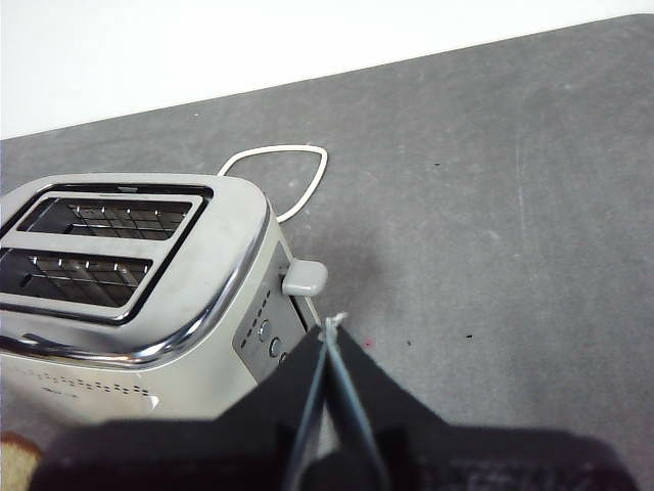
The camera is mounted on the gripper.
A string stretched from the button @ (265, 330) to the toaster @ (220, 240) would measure 2.6 inches.
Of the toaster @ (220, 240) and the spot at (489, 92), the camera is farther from the spot at (489, 92).
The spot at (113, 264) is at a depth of 11.9 inches.
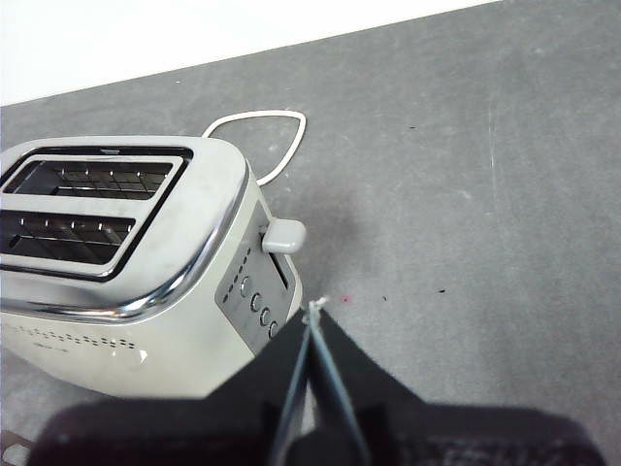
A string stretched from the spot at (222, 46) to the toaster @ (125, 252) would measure 23.7 inches.
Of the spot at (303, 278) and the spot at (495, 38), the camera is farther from the spot at (495, 38).
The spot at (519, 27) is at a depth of 25.1 inches.
